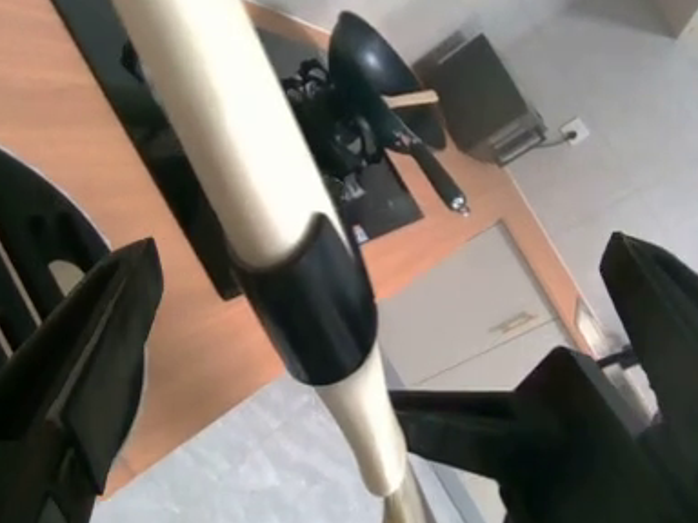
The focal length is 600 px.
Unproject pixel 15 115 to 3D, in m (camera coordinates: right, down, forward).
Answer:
(-0.282, -0.124, 0.492)

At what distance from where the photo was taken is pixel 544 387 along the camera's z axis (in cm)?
20.0

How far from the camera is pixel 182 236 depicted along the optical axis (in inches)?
23.55

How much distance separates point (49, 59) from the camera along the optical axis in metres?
0.564

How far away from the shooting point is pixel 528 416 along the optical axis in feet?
0.637

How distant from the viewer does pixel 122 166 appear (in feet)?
1.895

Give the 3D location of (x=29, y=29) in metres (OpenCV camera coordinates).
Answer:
(-0.306, -0.222, 0.561)

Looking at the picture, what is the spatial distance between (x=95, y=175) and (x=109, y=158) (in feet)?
0.114

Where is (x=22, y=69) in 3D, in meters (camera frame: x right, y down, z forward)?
(-0.295, -0.173, 0.527)

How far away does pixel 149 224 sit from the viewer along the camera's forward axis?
0.571 meters

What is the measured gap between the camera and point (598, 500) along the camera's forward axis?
174 millimetres

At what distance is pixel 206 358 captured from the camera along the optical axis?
20.88 inches

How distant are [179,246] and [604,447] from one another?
490mm

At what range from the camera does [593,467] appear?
0.582 ft

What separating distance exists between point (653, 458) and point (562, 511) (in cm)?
3.8
